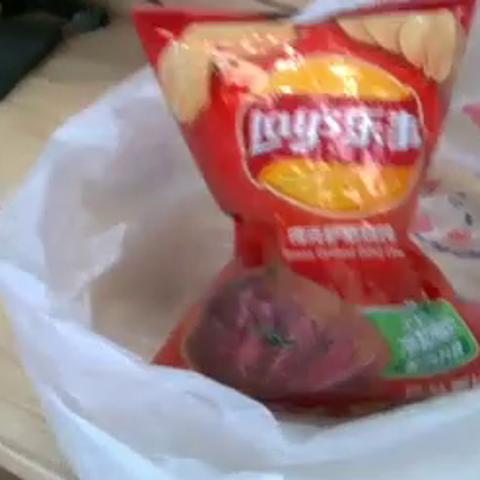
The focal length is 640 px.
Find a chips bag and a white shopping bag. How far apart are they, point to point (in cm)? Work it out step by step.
Chips bag: at (331, 325), depth ≈ 22.6 cm
White shopping bag: at (193, 463), depth ≈ 21.0 cm
Offset in the image plane ≈ 6.5 cm
Depth offset = 22.6 - 21.0 = 1.6 cm
Distance = √(offset in the image plane² + depth offset²) = √(6.5² + 1.6²) = 6.7 cm
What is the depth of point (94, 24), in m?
0.674
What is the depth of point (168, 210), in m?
0.357
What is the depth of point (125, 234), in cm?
31.0
